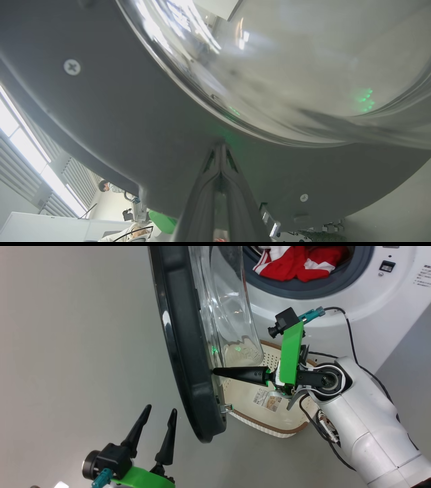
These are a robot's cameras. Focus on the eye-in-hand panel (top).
Input: Find the distance between the spot at pixel (383, 220) and the camera.
(1) 21.9 cm
(2) 35.8 cm
(3) 58.4 cm
Output: 2
